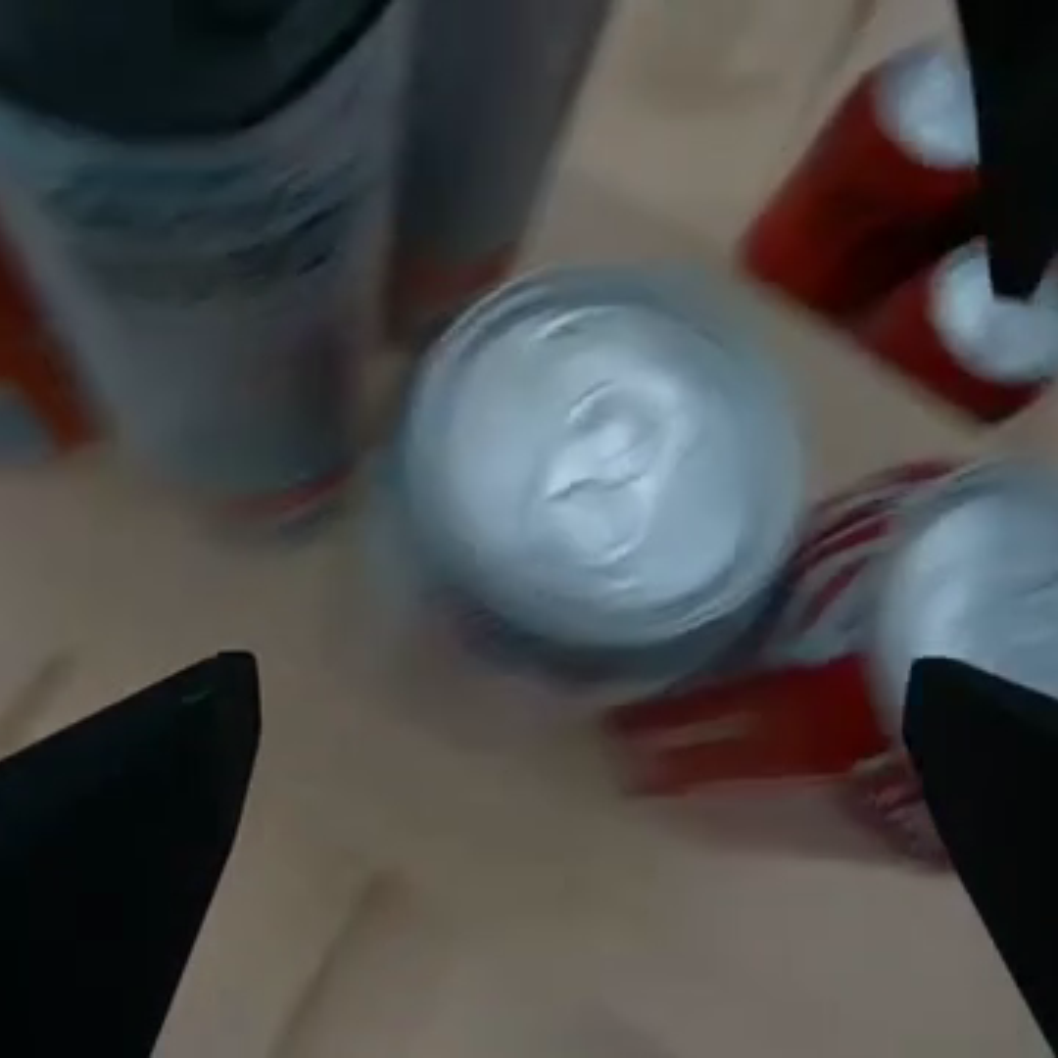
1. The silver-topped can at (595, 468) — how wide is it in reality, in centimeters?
I'd estimate 5.6 cm.
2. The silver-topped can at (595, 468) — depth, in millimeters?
About 128 mm from the camera.
